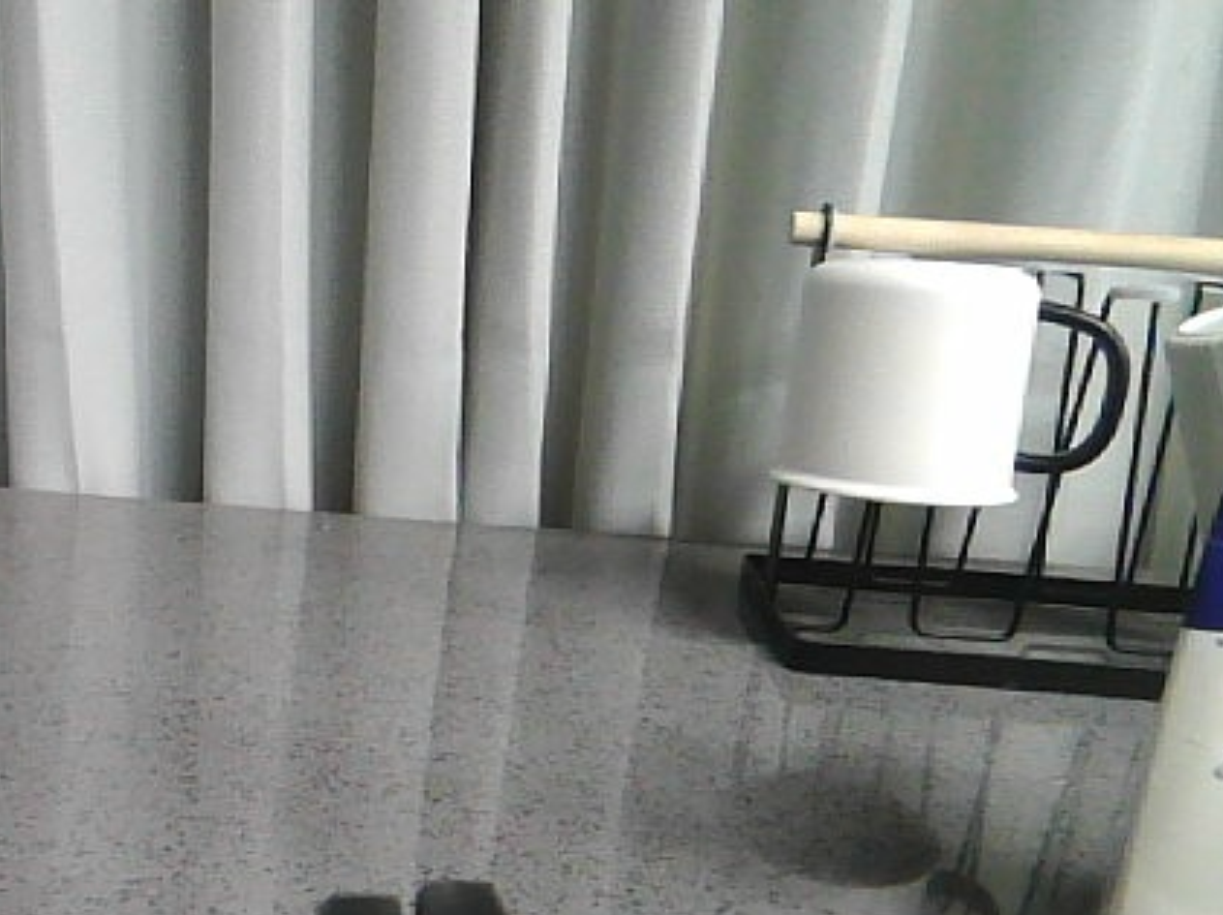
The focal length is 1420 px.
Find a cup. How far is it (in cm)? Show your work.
Location: (913, 350)
Edge pixels: (793, 371), (1123, 398)
Span in pixels = √((1123 - 793)² + (398 - 371)²) = 331 px
Actual span ≈ 12.5 cm
Depth = focal length × actual span / span in pixels = 1420 × 12.5 / 331 = 53.6 cm
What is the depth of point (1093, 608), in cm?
68.4
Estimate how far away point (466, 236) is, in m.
0.742
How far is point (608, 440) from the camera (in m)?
0.779
